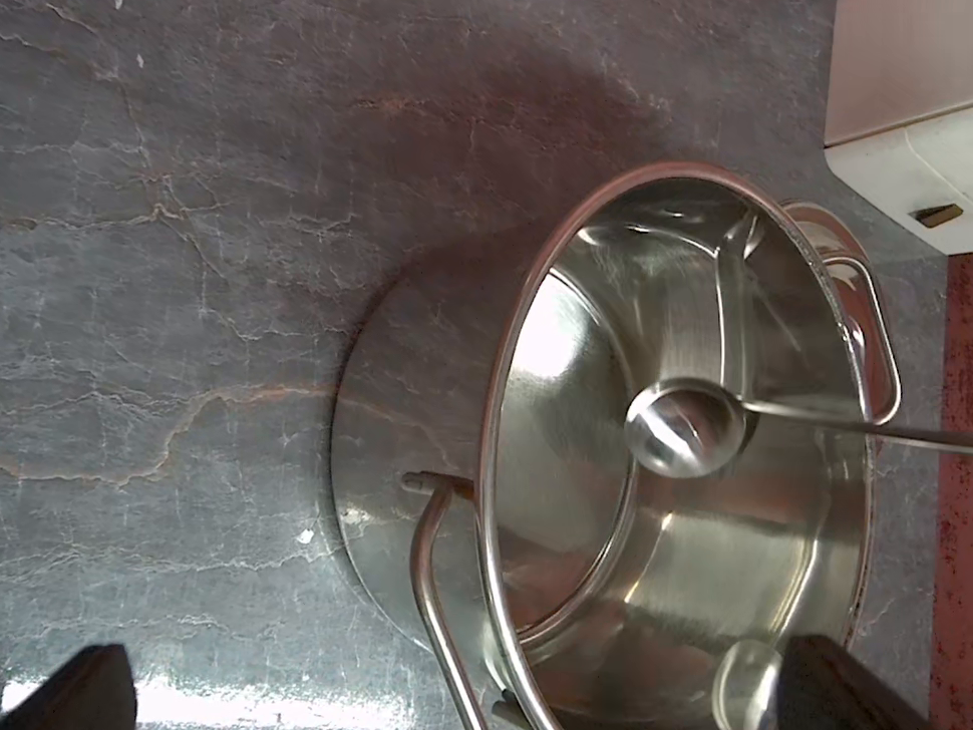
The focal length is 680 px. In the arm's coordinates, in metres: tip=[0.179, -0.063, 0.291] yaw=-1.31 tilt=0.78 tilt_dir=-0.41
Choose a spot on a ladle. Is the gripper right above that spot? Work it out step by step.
Ladle: at (690, 428)
Spot straight below the gripper: (155, 460)
Gap right in the picture ≈ 0.315 m
Gap up in the picture ≈ 0.004 m
Picture right, in the arm's axes = (cos(yaw), sin(yaw)) = (cos(-1.31), sin(-1.31)) = (0.258, -0.966)
Picture up, in the arm's axes = (-sin(yaw), cos(yaw)) = (0.966, 0.258)
Move = gap right · picture right + gap up · picture up = 0.315 · (0.258, -0.966) + 0.004 · (0.966, 0.258) = (0.085, -0.303) m
New position = tip + move = (0.179, -0.063) + (0.085, -0.303) = (0.264, -0.366) m
Length of the move = √(0.085² + (-0.303)²) = 0.315 m
Lined up (within 0.02 m)? 0.315 ≥ 0.02, so no
